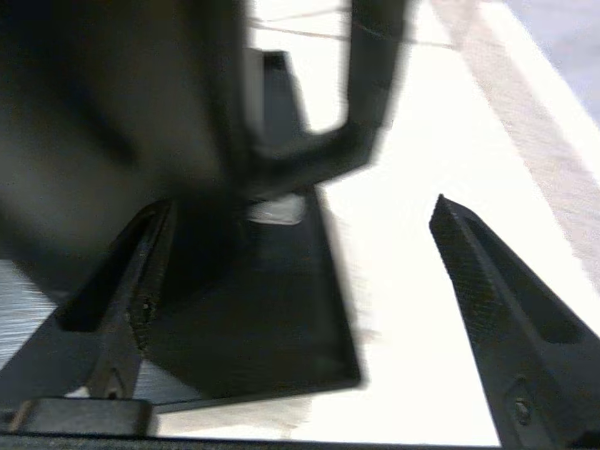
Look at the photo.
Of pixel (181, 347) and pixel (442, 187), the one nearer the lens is pixel (181, 347).
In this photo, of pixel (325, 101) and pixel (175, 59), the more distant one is pixel (325, 101).
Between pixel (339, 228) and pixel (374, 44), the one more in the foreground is pixel (374, 44).
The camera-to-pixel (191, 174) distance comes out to 15.5 centimetres.
